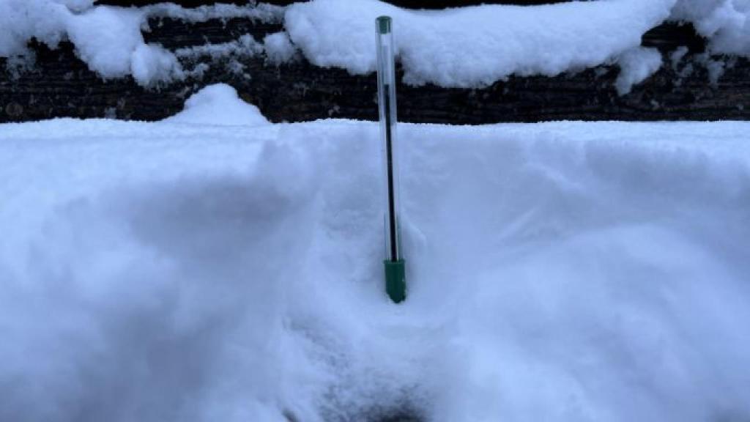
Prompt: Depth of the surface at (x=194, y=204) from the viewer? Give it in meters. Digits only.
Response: 0.340

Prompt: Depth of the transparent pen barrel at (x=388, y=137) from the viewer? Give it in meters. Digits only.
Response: 0.367

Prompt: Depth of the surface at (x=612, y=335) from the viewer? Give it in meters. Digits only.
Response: 0.329

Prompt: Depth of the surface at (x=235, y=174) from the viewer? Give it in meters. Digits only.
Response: 0.349

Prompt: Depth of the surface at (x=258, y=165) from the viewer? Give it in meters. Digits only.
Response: 0.356

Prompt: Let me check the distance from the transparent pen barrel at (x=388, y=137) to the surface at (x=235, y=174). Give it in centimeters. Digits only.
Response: 7.7

